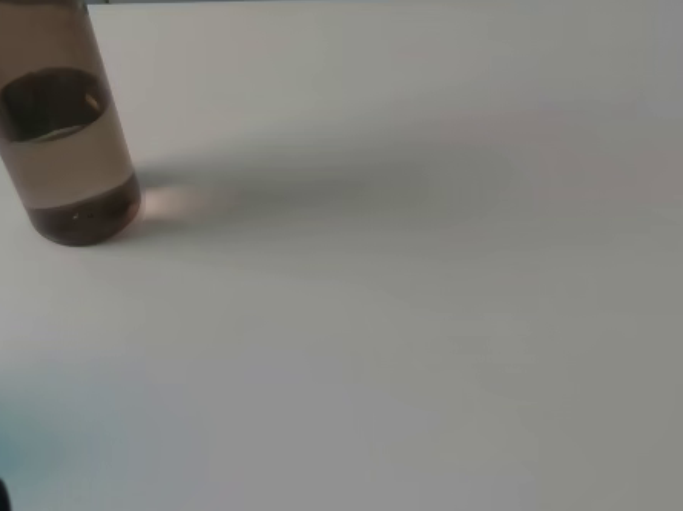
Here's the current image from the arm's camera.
<question>Looking at this photo, what's the depth of the spot at pixel [180, 232] (cm)? Tell me briefly.</question>
<answer>The spot at pixel [180, 232] has a depth from the camera of 50.2 cm.</answer>
<question>Quick one: depth of the spot at pixel [452, 338] (cm)? Tell me briefly.</question>
<answer>In this image, the depth of the spot at pixel [452, 338] is roughly 44.5 cm.</answer>
<question>Please tell me the depth of the spot at pixel [531, 160] as seen from the camera. I need it in cm. Tell me briefly.</question>
<answer>In this image, the depth of the spot at pixel [531, 160] is roughly 53.4 cm.</answer>
